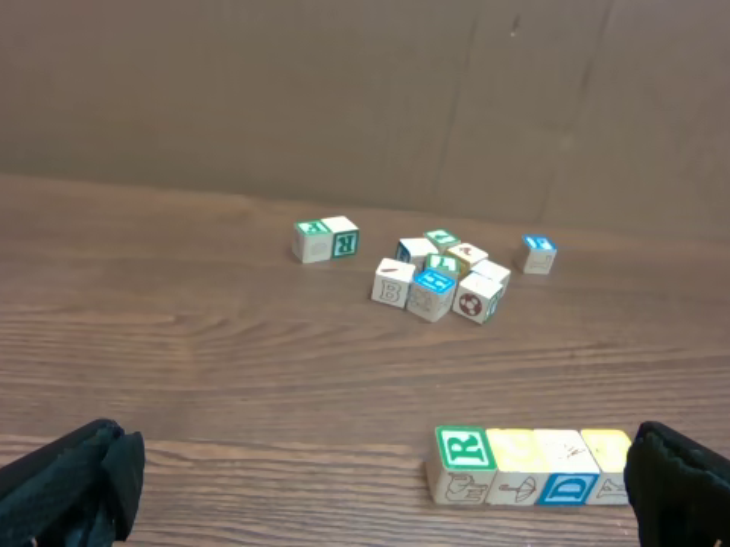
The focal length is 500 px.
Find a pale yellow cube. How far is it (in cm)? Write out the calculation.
Pixel: (517, 485)
Edges: (516, 505), (518, 430)
Apparent size = √((518 − 516)² + (505 − 430)²) = 75 px
True size ≈ 4.1 cm
Distance = focal length × true size / apparent size = 500 × 4.1 / 75 = 27.3 cm
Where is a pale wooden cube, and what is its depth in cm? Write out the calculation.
Pixel: (460, 468)
Edges: (460, 426), (460, 503)
Apparent size = 503 − 426 = 77 px
True size ≈ 4.1 cm
Distance = focal length × true size / apparent size = 500 × 4.1 / 77 = 26.6 cm
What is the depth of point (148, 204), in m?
0.552
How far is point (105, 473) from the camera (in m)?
0.087
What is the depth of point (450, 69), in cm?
54.1
